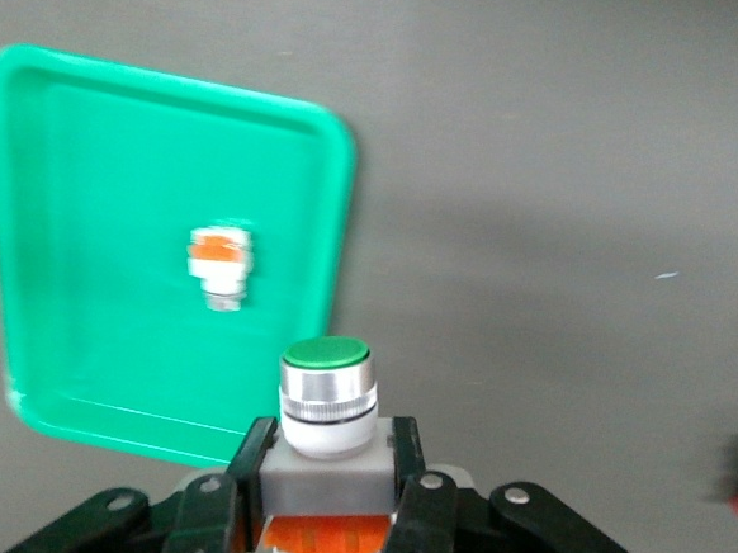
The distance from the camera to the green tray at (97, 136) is 14.9in.
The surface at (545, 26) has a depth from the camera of 13.2in.
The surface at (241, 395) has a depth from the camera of 17.7in.
